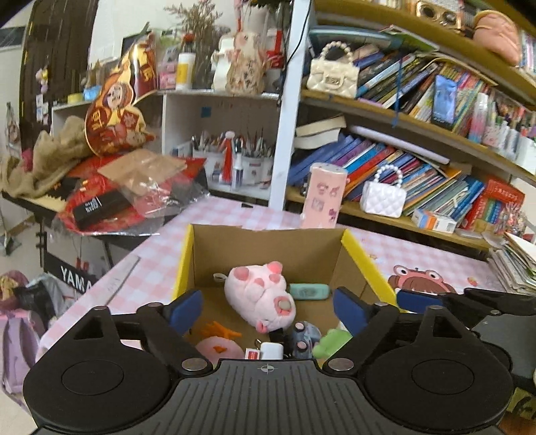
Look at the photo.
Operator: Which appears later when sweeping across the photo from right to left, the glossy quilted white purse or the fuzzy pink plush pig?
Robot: The fuzzy pink plush pig.
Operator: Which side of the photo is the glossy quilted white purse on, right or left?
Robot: Right.
